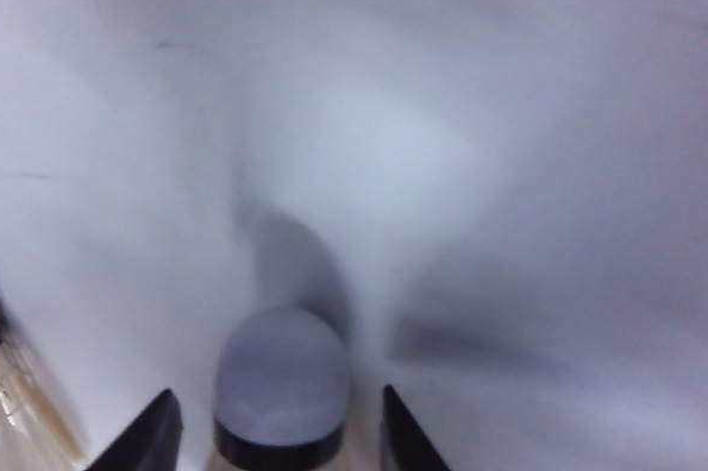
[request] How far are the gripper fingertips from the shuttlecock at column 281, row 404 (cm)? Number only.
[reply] 0.2
